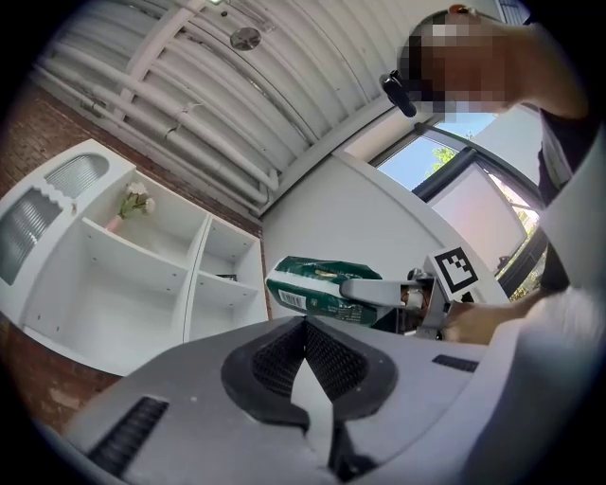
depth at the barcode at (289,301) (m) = 0.203
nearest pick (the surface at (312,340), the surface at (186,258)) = surface at (312,340)
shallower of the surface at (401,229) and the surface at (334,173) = surface at (401,229)
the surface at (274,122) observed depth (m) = 1.177
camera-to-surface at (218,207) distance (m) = 1.185
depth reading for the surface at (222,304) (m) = 0.601
